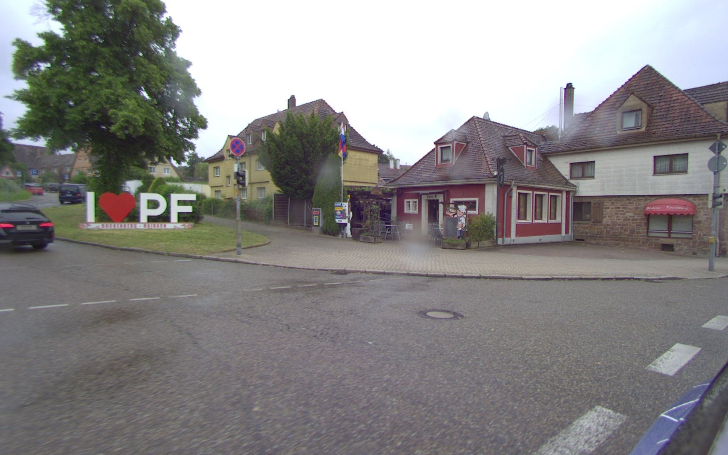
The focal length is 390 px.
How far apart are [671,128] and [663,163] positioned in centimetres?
190

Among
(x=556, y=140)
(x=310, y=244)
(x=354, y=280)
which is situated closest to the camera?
(x=354, y=280)

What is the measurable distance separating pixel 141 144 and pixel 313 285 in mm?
20904

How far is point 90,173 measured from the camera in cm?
2369

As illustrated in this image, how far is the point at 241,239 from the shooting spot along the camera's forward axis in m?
16.3

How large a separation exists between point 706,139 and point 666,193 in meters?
3.17

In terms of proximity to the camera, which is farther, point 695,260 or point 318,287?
point 695,260

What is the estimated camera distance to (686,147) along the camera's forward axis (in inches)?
834

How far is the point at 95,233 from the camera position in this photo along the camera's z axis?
16587mm

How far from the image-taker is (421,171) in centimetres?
2377

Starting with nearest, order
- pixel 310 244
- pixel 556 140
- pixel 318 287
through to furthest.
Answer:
pixel 318 287, pixel 310 244, pixel 556 140

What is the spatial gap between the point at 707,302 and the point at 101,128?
94.7ft

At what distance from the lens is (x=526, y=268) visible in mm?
12807

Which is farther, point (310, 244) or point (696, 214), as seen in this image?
point (696, 214)

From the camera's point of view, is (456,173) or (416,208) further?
(416,208)

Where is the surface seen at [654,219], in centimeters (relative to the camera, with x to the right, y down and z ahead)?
(1700, -47, 2284)

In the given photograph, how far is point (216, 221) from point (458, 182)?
15330 millimetres

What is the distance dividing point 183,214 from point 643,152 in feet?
87.4

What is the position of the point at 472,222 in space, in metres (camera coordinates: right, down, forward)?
(4.99, -0.24, 17.80)

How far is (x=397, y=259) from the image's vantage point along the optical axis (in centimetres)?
1383

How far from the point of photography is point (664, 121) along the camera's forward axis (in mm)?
22596

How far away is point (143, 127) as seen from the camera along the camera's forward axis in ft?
73.3

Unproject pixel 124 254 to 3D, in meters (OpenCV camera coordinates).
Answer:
(-8.12, 0.89, 13.12)
